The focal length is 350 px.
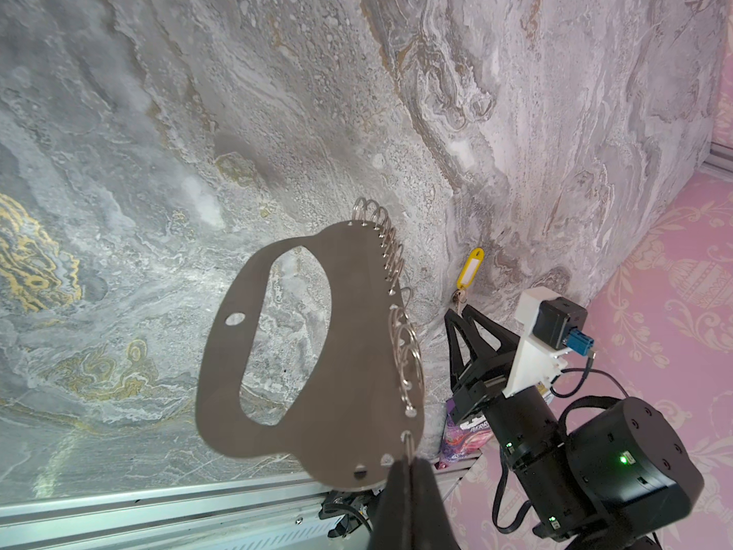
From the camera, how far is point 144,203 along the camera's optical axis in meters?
0.201

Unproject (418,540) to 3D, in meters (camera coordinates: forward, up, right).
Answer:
(0.067, -0.049, 0.010)

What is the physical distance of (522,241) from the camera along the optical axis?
15.58 inches

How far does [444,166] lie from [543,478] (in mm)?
253

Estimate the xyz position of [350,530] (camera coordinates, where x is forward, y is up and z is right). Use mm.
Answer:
(558, -381, -22)

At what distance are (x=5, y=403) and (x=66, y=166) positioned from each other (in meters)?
0.137

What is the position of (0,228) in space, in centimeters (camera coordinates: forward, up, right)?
(18.1, 1.9, -16.3)

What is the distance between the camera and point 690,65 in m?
0.381

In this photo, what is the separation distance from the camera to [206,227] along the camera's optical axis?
22.2 centimetres

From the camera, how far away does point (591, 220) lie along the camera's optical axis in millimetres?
452

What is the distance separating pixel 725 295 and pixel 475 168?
594 millimetres

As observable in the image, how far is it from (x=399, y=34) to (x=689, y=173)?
648 millimetres

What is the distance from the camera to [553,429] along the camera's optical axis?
28.5 centimetres

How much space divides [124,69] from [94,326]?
0.133 m

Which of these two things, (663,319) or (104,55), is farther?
(663,319)

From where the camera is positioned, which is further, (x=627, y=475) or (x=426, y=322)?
(x=426, y=322)

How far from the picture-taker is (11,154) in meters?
0.170

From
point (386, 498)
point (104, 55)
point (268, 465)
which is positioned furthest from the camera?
point (268, 465)

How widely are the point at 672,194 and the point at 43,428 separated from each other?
840 millimetres

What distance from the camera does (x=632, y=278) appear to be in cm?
63.4

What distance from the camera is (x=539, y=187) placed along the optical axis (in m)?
0.358

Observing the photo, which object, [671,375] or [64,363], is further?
[671,375]

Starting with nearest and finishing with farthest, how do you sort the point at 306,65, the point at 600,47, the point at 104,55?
1. the point at 104,55
2. the point at 306,65
3. the point at 600,47
